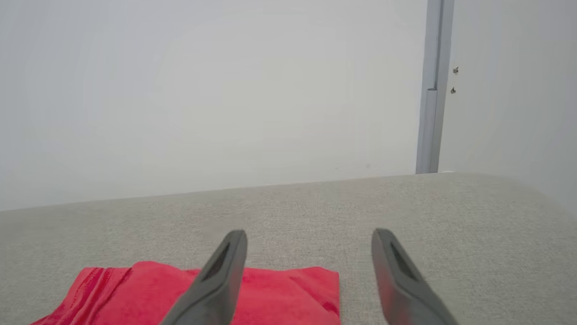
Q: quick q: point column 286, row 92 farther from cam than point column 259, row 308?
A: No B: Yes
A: B: Yes
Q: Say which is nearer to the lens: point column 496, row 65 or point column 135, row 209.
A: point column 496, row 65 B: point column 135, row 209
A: B: point column 135, row 209
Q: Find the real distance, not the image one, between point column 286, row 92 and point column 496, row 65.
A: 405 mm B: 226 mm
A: A: 405 mm
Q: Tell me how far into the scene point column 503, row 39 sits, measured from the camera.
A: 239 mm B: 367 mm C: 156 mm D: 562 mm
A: D: 562 mm
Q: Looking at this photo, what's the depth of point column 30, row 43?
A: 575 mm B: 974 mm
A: A: 575 mm
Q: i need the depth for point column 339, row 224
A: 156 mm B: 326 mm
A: B: 326 mm
